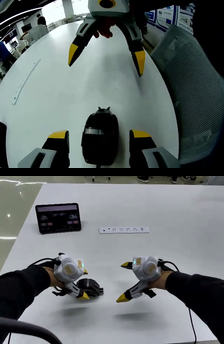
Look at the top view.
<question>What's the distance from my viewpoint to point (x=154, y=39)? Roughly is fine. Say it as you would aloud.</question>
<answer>Two hundred three centimetres</answer>
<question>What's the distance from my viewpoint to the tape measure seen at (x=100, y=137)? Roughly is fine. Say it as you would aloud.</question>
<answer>Eight centimetres</answer>
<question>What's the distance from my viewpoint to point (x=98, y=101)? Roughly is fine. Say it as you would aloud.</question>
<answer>Twenty centimetres</answer>
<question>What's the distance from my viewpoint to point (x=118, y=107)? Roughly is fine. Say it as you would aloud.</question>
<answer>Nineteen centimetres</answer>
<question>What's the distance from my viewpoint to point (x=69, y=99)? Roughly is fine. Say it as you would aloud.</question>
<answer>Twenty centimetres</answer>
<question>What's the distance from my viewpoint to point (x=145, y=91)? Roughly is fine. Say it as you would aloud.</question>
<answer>Twenty-three centimetres</answer>
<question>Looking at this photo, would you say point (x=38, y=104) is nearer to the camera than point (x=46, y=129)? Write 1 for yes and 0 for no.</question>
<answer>0</answer>
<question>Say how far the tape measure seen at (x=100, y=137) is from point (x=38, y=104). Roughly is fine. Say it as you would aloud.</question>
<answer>Twenty-four centimetres</answer>
